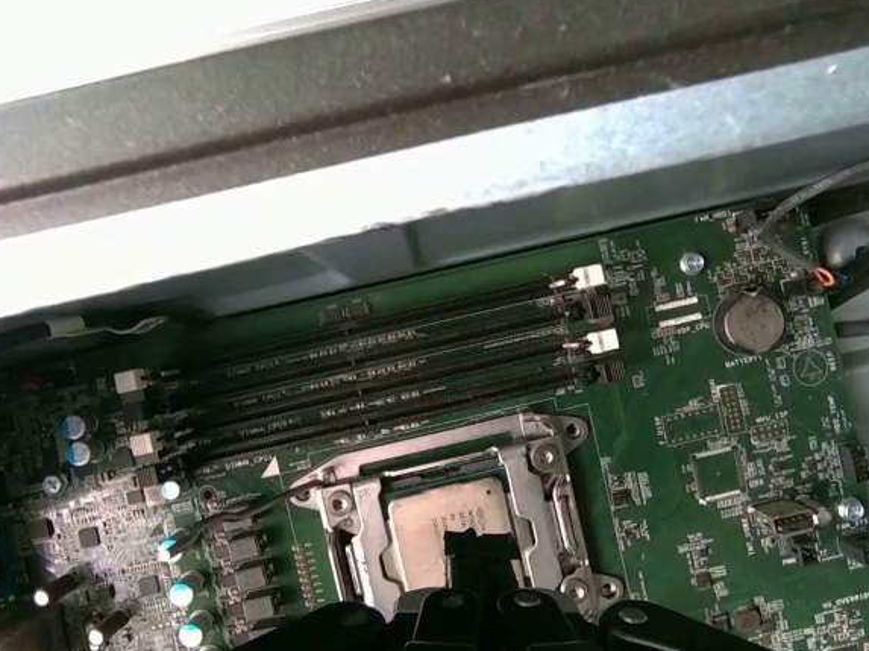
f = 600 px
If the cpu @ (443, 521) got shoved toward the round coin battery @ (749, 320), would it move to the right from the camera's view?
yes
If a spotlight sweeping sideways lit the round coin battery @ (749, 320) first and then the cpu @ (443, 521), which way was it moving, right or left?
left
